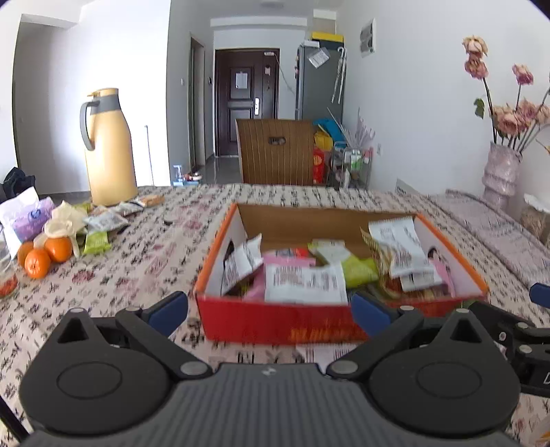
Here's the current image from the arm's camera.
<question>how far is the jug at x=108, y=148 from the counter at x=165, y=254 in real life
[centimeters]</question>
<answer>Approximately 35.8 cm.</answer>
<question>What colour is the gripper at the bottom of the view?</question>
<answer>The gripper is black.</answer>
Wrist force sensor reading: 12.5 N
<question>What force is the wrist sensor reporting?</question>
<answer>12.5 N</answer>
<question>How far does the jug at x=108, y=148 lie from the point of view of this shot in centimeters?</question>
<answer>Approximately 52.2 cm.</answer>
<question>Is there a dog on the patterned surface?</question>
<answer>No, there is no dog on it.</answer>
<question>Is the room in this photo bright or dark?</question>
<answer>The room is brightly lit.</answer>
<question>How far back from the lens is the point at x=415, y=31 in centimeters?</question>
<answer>Approximately 101.0 cm.</answer>
